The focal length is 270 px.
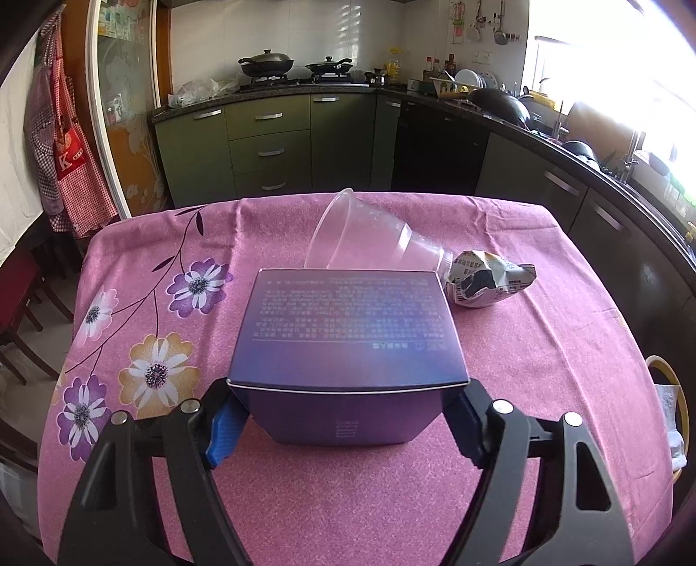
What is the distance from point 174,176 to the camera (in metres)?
1.16

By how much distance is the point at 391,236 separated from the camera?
6.14 inches

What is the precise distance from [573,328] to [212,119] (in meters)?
1.54

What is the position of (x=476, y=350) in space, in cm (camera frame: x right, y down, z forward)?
(9.2, 4.6, 16.8)

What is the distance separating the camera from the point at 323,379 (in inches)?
2.91

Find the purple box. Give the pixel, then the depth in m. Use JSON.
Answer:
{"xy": [348, 331], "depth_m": 0.086}

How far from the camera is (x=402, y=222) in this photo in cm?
16.7

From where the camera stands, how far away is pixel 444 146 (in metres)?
0.93

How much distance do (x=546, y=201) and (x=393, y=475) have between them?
809 millimetres

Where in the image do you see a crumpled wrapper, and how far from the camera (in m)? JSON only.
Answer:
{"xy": [490, 279], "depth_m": 0.164}

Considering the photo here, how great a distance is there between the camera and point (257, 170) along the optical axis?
135.4 cm

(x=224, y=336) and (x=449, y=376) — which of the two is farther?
(x=224, y=336)

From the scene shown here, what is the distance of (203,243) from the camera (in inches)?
9.17

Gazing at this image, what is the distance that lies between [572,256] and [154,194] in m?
1.53

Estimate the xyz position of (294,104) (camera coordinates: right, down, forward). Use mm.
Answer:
(-273, -958, 1171)

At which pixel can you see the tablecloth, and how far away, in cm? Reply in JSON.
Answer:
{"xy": [544, 348], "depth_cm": 16.6}

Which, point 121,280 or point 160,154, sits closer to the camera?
point 121,280

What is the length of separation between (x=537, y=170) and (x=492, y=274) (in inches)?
27.76

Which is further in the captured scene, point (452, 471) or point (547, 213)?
point (547, 213)

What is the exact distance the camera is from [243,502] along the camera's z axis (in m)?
0.10
